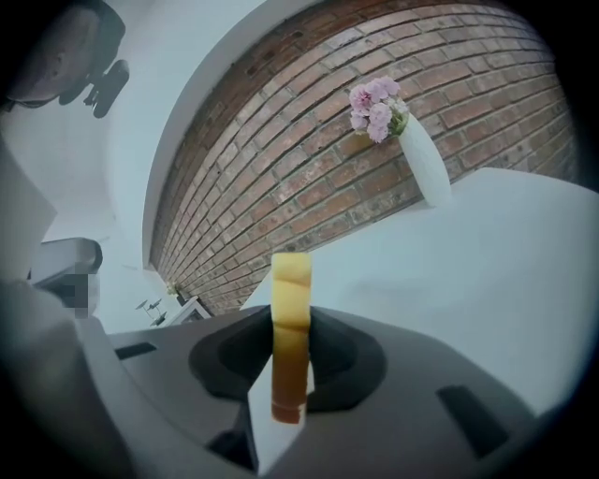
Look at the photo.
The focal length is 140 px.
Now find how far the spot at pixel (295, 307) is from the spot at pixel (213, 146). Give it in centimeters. 60 centimeters
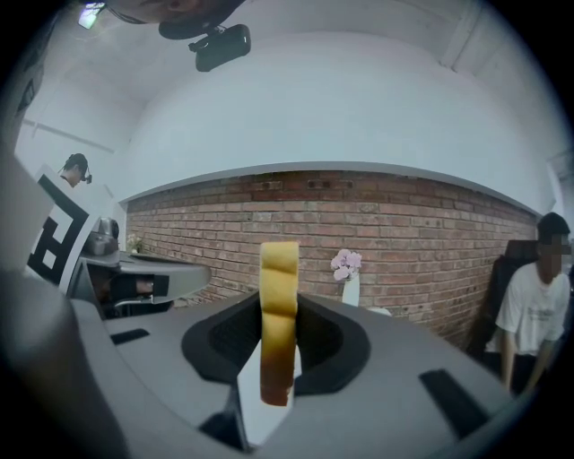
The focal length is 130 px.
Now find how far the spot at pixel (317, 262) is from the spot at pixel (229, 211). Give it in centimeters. 57 centimeters
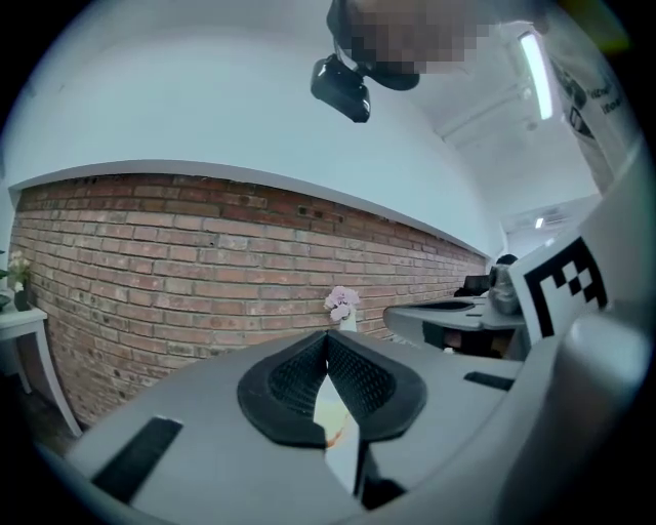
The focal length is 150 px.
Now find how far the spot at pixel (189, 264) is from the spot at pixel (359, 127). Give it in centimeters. 98 centimeters
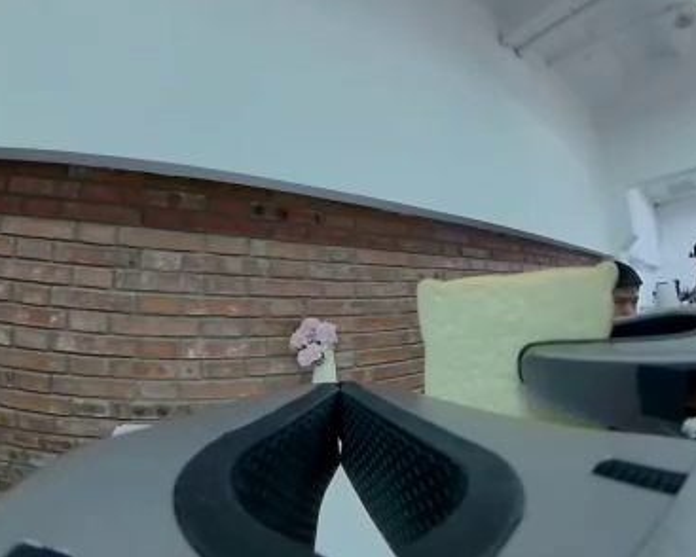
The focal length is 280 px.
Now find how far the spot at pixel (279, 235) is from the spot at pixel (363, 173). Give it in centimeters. 31 centimeters
